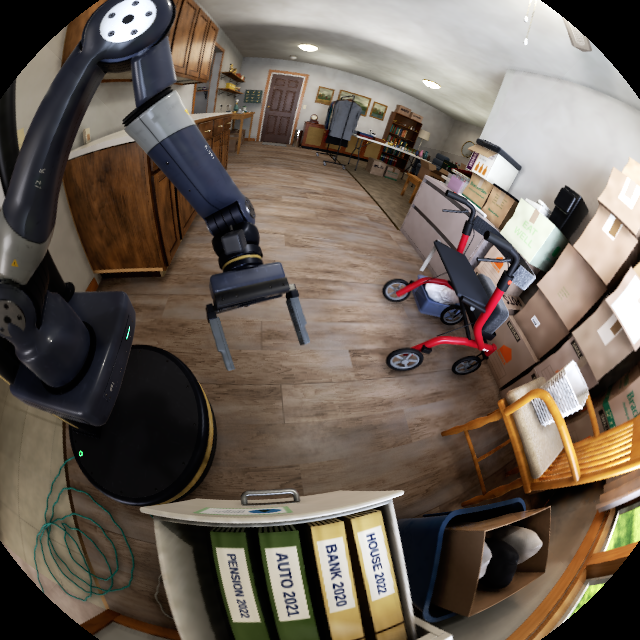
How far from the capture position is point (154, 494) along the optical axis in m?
0.416

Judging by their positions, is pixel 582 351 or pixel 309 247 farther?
pixel 309 247

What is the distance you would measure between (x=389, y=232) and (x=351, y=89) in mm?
5228

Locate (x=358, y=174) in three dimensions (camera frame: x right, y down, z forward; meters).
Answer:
(0.751, -2.837, 3.922)

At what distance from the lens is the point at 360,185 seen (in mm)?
3356

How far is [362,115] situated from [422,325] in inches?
248.00

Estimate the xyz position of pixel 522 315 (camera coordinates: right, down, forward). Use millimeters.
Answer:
(1386, -31, 1183)

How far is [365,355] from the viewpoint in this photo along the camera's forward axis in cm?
123.1

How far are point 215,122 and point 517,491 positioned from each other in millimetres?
3589

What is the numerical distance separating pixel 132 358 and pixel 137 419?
0.771ft

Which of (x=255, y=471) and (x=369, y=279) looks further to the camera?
(x=369, y=279)

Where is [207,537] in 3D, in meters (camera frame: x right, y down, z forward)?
(-0.237, 0.458, 0.299)

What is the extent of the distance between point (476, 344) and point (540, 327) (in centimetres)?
62.3

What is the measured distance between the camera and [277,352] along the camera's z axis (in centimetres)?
112.3

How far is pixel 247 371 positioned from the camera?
102.1 centimetres

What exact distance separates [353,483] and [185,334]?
1047 mm

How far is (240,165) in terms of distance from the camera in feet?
9.794

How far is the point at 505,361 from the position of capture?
49.61 inches

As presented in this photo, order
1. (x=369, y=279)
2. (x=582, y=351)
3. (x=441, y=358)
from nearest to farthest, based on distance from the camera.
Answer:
(x=582, y=351)
(x=441, y=358)
(x=369, y=279)

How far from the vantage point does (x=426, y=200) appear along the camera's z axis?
196.0 centimetres

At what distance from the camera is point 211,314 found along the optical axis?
294 millimetres

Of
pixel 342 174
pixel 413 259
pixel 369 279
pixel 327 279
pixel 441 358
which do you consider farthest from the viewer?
pixel 342 174
